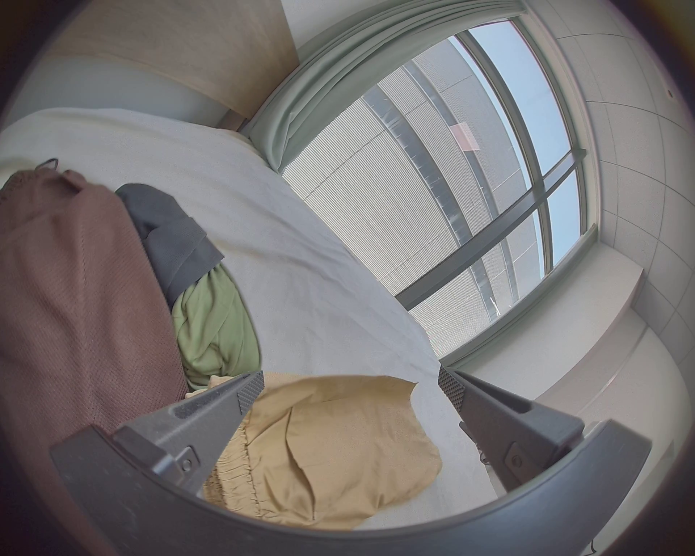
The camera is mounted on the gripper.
Could you work out the distance between the spot at pixel (372, 236) and the spot at pixel (480, 330)?
(A) 1.59m
(B) 3.28m
(A) 1.59m
Could you work out the distance between the spot at pixel (446, 214) and the spot at pixel (426, 251)?
(A) 1.00m
(B) 0.31m
(C) 0.17m
(D) 0.56m
(B) 0.31m
Could you work out the distance between the spot at pixel (358, 209) and the spot at pixel (437, 336)?
(A) 1.40m
(B) 4.43m
(C) 2.06m
(D) 3.02m
(A) 1.40m
Depth to the spot at pixel (446, 214), please.
(A) 0.62m
(B) 2.38m
(C) 1.21m
(D) 0.32m
(C) 1.21m
Quick sanity check: the spot at pixel (426, 251) more than 3m out from the camera?
(A) No
(B) Yes
(A) No
Which is further into the scene, the spot at pixel (372, 236) or the spot at pixel (480, 330)?
(A) the spot at pixel (480, 330)
(B) the spot at pixel (372, 236)
(A) the spot at pixel (480, 330)
